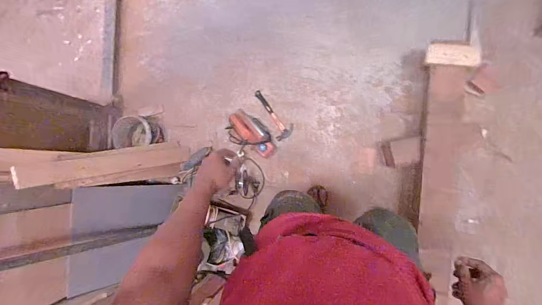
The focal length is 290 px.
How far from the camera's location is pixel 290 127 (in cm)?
149.5

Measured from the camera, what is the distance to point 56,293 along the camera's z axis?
1.046 meters

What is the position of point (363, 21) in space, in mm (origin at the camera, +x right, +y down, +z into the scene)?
(474, -670, 1500)

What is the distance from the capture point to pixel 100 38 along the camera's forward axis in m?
1.797

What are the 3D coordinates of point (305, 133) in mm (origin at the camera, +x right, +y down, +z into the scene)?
(176, -99, 1492)

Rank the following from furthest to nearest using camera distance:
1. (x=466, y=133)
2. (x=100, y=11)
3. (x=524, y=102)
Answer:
(x=100, y=11)
(x=524, y=102)
(x=466, y=133)

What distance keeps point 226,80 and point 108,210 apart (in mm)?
846

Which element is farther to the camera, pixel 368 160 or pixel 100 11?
pixel 100 11

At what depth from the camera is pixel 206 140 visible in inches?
62.19

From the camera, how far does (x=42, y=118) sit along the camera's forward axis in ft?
4.153

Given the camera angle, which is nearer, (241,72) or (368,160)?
(368,160)

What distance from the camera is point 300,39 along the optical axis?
1.619m

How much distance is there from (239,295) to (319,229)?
6.00 inches

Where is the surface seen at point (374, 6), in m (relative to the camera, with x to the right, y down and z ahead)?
(0.519, -0.732, 1.476)

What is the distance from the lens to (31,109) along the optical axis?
1.208 m

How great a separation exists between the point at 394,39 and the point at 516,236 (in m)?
1.115

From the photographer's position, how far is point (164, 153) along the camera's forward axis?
156.4 cm

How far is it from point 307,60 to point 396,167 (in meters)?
0.714

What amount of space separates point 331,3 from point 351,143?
0.754m

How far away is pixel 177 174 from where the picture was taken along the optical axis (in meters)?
1.503

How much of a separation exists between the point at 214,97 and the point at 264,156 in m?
0.427

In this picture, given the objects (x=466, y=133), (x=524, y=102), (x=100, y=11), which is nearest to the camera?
(x=466, y=133)
